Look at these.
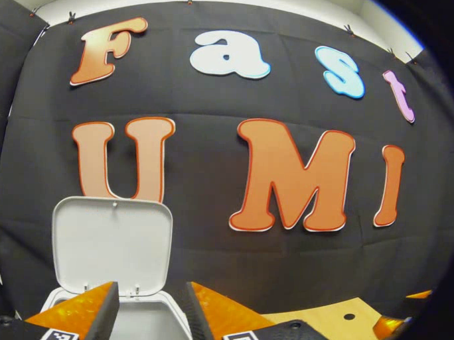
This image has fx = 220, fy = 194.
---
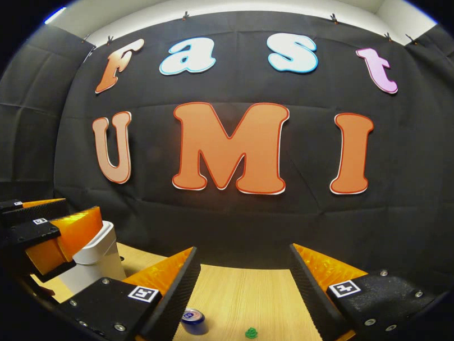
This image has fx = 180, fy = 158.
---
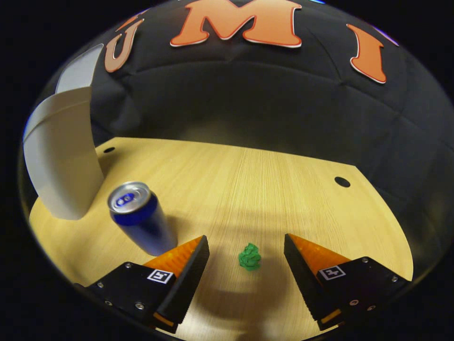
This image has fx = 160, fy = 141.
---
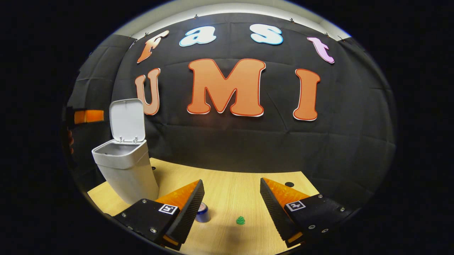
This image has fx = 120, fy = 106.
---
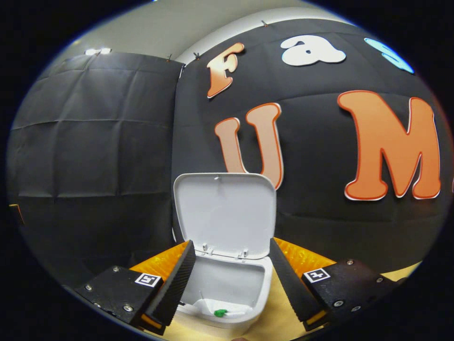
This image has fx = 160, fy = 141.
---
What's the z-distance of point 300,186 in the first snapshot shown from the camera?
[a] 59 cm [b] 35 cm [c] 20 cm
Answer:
a
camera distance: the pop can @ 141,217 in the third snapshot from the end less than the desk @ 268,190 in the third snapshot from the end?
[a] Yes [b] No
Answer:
a
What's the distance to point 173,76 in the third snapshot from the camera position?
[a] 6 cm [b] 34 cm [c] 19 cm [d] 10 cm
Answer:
b
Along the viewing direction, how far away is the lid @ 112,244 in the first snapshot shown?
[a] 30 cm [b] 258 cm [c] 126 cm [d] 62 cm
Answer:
a
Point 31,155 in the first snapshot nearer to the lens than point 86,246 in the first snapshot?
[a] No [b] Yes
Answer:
a
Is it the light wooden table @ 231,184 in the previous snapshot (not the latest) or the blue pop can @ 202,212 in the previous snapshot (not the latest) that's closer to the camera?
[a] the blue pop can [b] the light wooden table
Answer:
a
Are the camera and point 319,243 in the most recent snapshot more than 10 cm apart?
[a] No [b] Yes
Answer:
b
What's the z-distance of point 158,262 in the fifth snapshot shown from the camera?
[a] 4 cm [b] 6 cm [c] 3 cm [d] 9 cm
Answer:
d
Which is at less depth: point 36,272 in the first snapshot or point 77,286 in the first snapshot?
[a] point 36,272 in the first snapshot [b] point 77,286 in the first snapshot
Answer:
b
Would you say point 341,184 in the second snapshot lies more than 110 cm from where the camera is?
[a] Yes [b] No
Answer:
b
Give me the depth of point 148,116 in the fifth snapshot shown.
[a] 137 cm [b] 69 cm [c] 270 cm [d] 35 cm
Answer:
b
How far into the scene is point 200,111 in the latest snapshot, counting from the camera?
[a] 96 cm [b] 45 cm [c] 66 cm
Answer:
c
